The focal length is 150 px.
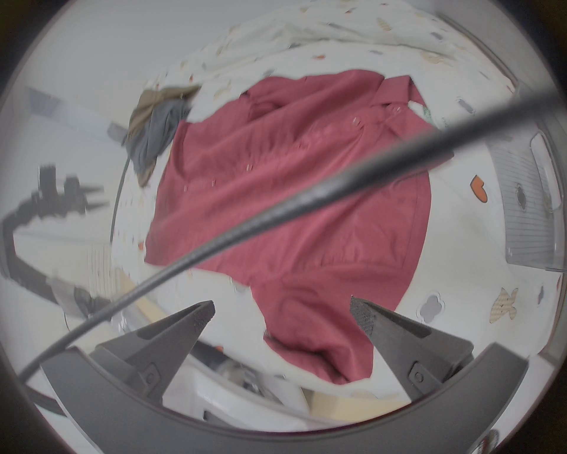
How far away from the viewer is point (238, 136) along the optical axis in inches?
8.74

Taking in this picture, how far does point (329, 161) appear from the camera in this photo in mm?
204

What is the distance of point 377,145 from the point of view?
0.558 feet

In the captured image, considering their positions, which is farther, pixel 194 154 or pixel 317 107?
pixel 194 154

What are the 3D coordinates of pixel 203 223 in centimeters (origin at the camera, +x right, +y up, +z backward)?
(-16.6, 0.8, -29.8)

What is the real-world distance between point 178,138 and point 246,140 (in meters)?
0.29

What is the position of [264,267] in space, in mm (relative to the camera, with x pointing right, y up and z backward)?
(-28, -61, -231)

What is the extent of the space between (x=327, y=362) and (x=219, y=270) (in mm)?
236

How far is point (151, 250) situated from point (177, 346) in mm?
505

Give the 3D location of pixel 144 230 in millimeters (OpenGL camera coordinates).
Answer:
(-497, -11, -432)

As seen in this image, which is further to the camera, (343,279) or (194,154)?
(194,154)

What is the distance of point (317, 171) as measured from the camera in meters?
0.22

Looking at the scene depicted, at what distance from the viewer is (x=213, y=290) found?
267 mm

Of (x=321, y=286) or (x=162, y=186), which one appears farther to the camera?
(x=162, y=186)

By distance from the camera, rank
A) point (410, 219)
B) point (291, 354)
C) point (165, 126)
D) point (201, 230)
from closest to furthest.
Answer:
point (410, 219), point (291, 354), point (201, 230), point (165, 126)

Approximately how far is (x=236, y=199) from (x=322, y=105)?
210 mm

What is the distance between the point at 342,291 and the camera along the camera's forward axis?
185 mm

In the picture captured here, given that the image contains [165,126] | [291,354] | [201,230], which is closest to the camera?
[291,354]

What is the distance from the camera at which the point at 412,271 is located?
0.15 meters

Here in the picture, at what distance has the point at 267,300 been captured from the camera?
0.22m

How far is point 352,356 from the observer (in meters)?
0.16

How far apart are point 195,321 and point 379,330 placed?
97 millimetres

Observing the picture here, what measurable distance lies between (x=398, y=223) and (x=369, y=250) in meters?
0.05
